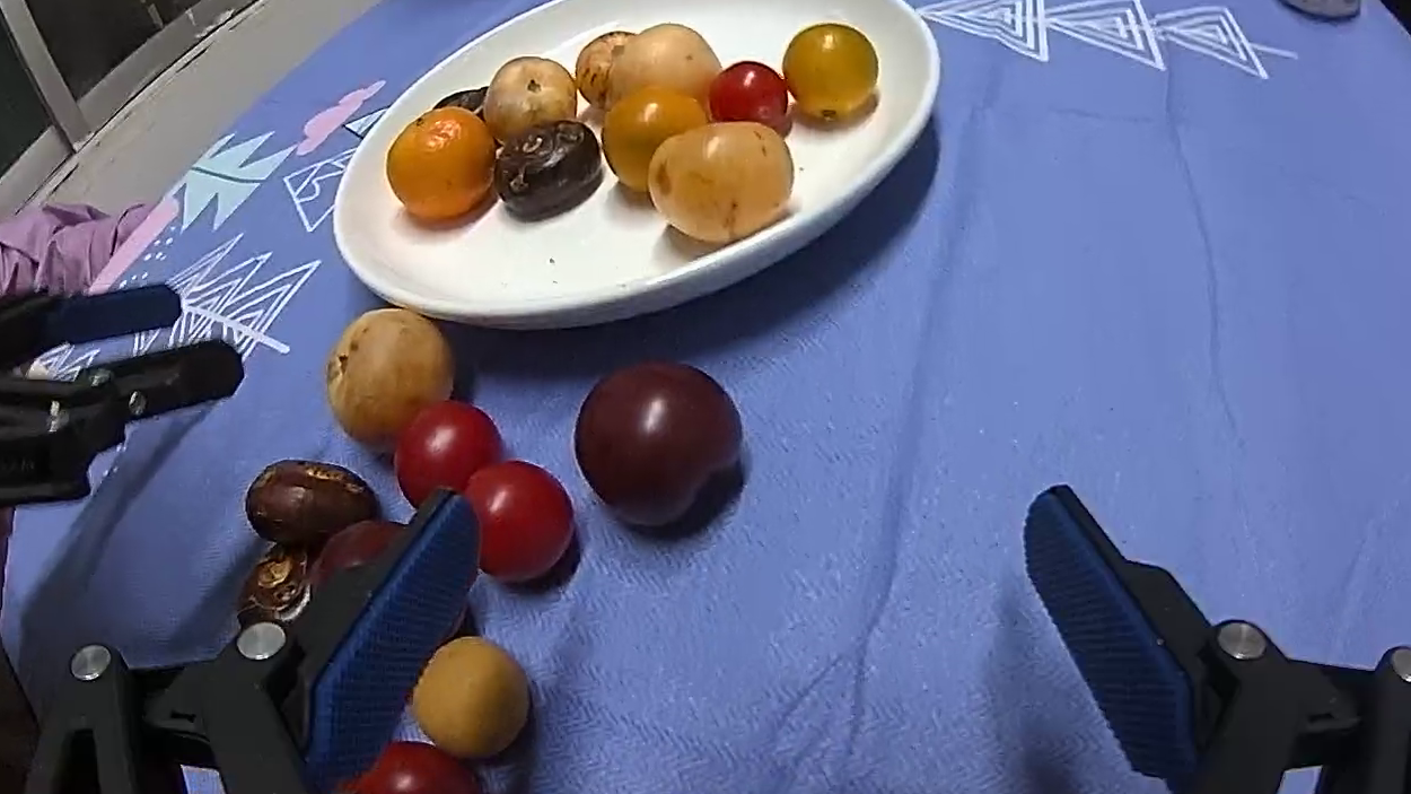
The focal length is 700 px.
- If the arms must not cross, with one working from the image's left and the other from its right, which object goes to the right arm, the dark purple tomato seen at column 656, row 426 or the loquat seen at column 387, row 376?
- the dark purple tomato
- After mirroring the image horizontally, which of the two has the larger x coordinate, the dark purple tomato seen at column 656, row 426 or the loquat seen at column 387, row 376?
- the loquat
- If y coordinates were measured upward from the bottom edge of the photo, which of the small yellow fruit seen at column 470, row 695 or the dark purple tomato seen at column 656, row 426 would have the larger y?
- the dark purple tomato
- If the picture were flipped upside down, would the small yellow fruit seen at column 470, row 695 be below the loquat seen at column 387, row 376?
- no
